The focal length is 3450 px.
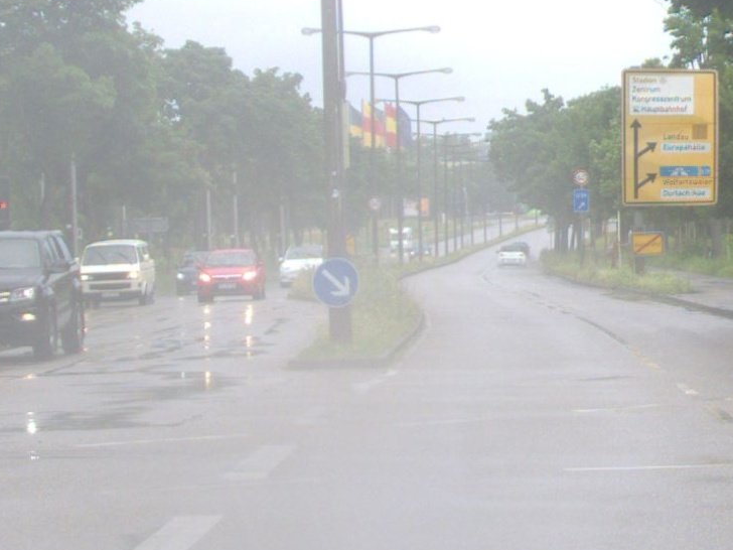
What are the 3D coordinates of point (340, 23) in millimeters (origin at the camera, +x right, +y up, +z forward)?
(-305, 3030, 41998)

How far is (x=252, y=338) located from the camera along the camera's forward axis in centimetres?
4191

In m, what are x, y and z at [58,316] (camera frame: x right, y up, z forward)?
(-4.18, -0.57, 47.36)

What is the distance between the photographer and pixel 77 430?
2668 centimetres

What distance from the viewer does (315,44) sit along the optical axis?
4178 cm

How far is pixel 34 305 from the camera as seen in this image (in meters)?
47.3

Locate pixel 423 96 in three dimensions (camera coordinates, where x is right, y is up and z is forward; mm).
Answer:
(693, 2155, 41873)

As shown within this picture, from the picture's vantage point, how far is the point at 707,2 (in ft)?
223

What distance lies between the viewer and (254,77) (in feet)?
137

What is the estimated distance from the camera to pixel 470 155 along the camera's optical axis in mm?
42027

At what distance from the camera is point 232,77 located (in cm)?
4185

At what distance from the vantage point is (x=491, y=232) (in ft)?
137
